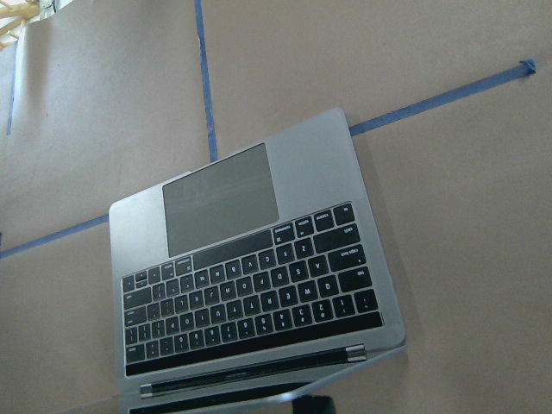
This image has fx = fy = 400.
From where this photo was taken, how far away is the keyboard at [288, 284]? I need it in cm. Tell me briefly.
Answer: Around 35.5 cm.
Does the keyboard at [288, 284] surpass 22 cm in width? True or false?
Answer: False.
